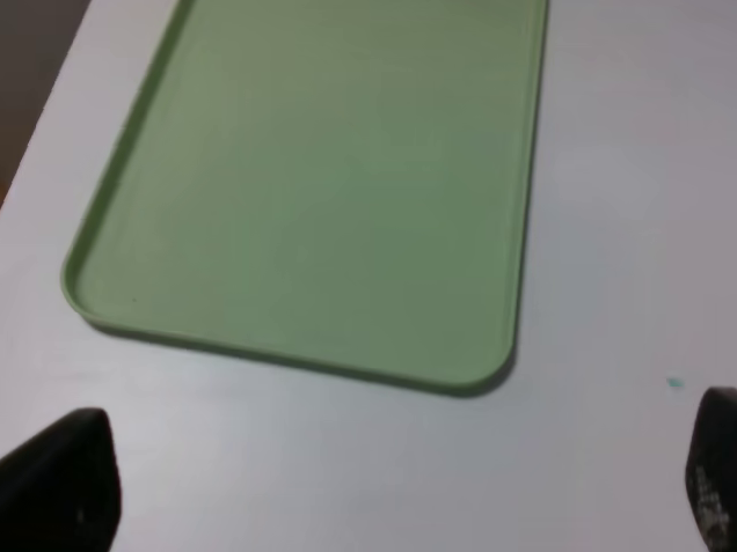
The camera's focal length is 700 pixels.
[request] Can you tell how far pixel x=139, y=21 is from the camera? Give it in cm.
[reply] 51.4 centimeters.
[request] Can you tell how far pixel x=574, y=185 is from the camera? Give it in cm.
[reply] 46.2 centimeters.
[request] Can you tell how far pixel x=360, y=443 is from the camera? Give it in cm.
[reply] 37.6 centimeters.
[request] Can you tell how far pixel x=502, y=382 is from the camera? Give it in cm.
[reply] 39.5 centimeters.
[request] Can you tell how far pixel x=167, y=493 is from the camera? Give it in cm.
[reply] 36.2 centimeters.
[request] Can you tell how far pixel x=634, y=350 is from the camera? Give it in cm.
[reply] 40.9 centimeters.
